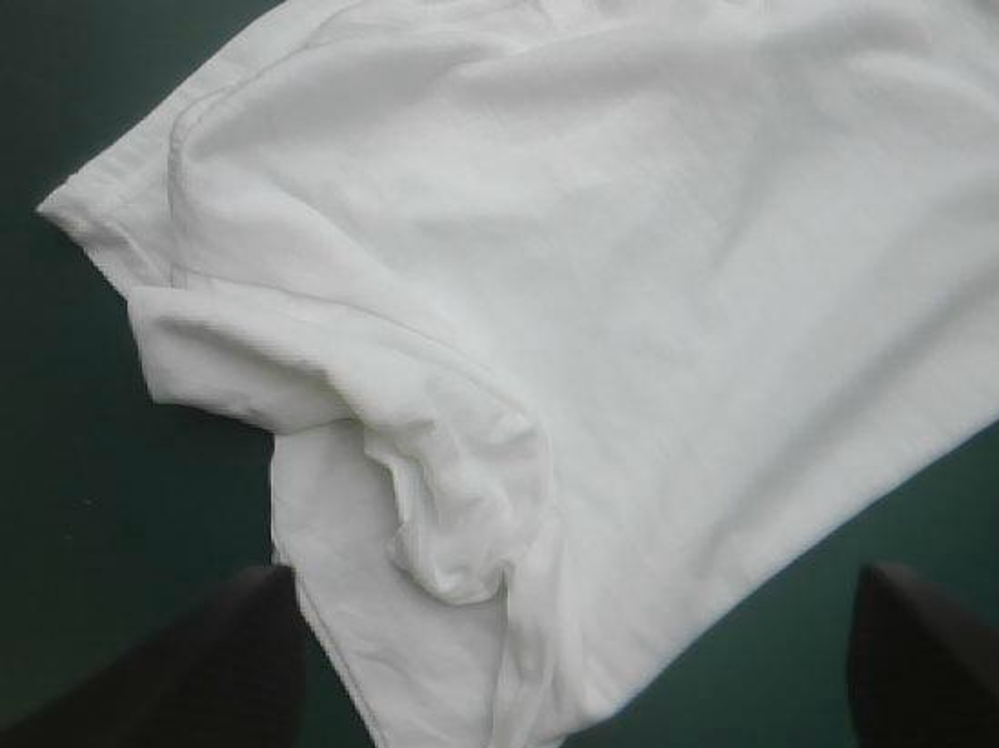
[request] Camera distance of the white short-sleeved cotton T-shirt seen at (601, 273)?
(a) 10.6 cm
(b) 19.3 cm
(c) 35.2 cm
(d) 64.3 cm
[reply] (c) 35.2 cm
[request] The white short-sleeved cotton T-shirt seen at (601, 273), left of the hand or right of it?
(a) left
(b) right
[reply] (b) right
